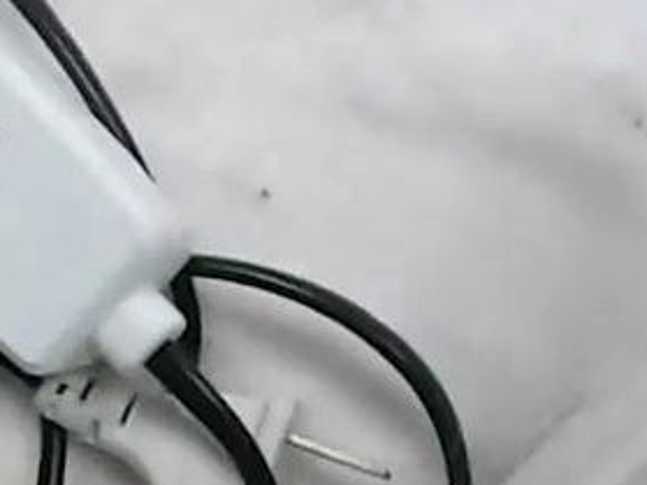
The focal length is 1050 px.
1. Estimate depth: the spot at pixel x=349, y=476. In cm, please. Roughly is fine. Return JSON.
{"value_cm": 15}
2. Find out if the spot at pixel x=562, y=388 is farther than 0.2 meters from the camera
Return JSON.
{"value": false}
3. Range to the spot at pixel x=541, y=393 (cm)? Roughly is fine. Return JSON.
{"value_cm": 15}
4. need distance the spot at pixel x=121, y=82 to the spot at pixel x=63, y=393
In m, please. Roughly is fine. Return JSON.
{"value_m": 0.04}
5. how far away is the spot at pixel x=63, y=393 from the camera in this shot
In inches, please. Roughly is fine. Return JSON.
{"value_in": 6}
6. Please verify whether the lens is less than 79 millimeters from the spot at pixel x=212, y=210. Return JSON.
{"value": false}
